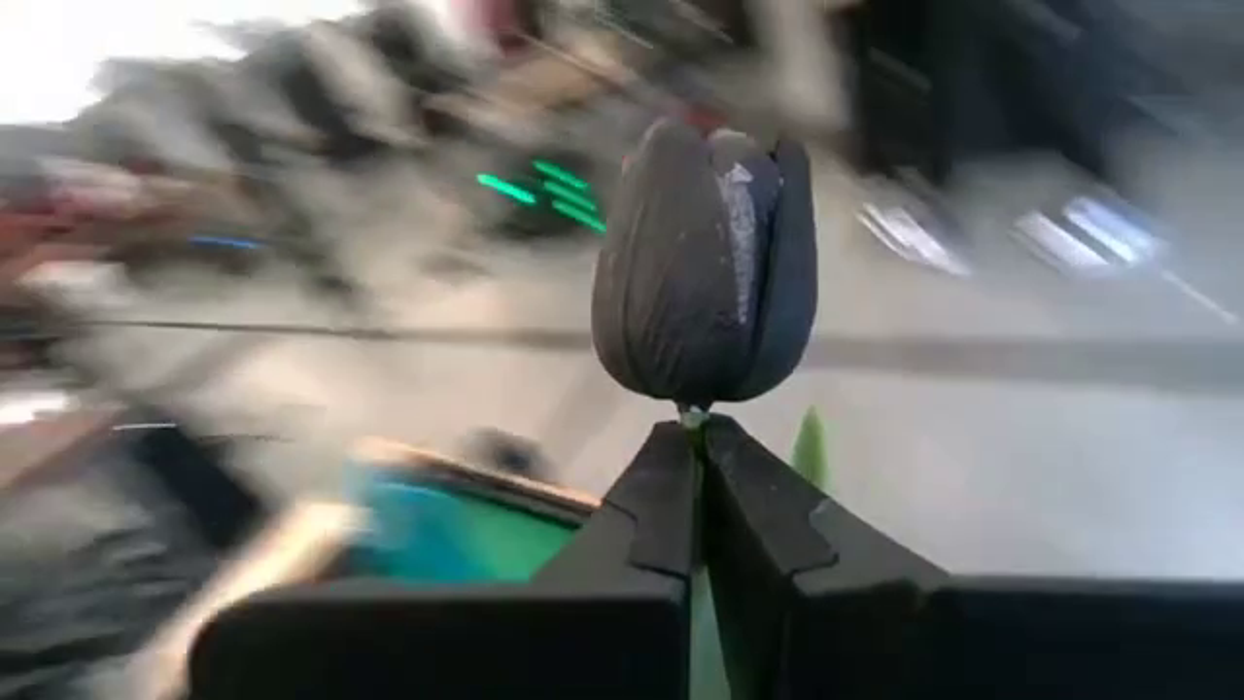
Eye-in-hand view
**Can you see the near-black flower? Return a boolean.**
True

